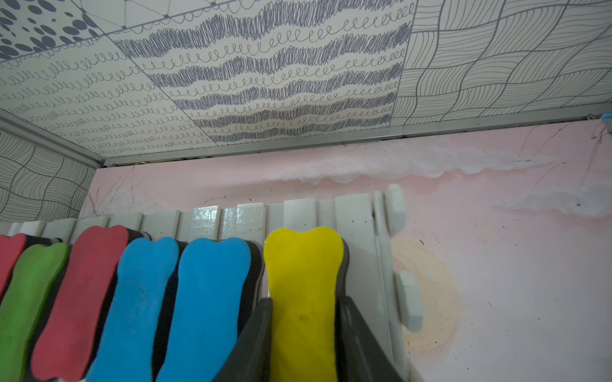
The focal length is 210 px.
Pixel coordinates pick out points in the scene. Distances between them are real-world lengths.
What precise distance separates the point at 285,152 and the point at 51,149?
0.582 metres

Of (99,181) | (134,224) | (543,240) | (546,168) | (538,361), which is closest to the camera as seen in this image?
(134,224)

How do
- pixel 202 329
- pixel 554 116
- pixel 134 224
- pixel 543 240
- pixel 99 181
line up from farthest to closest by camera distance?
pixel 99 181
pixel 554 116
pixel 543 240
pixel 134 224
pixel 202 329

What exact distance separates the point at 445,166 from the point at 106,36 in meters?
0.570

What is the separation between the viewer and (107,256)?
12.2 centimetres

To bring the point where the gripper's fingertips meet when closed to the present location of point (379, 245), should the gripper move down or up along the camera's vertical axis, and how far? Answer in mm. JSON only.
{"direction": "up", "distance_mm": 23}

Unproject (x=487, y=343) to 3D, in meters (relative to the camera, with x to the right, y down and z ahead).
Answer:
(0.256, 0.203, 0.296)

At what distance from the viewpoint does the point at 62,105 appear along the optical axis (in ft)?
1.415

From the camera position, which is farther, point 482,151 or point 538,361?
point 482,151

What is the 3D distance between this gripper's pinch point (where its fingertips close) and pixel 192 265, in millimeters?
59

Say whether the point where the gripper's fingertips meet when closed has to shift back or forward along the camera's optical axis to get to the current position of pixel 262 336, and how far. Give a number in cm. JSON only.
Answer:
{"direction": "back", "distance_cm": 2.4}

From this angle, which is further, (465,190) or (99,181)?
(99,181)

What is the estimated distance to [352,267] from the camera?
107 mm

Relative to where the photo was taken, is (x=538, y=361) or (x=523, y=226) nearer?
(x=538, y=361)

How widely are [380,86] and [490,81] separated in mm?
177

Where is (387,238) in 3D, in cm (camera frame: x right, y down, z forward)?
(4.3, 2.5, 10.9)

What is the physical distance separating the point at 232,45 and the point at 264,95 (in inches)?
3.83

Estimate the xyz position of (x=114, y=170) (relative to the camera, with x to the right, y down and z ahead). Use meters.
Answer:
(-0.506, -0.042, 0.575)

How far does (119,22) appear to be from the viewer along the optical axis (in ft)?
0.930

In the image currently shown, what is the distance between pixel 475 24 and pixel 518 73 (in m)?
0.138

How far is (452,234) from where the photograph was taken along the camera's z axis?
1.154 feet

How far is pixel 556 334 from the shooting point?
28.4cm

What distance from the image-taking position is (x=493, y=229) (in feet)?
1.119

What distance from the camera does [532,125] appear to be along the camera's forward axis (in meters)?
0.399

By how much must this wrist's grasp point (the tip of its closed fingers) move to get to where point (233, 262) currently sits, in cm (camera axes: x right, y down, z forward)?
(-3.4, -1.6, 0.9)

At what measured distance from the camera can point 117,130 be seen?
1.651ft

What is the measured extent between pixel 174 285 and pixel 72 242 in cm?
11.5
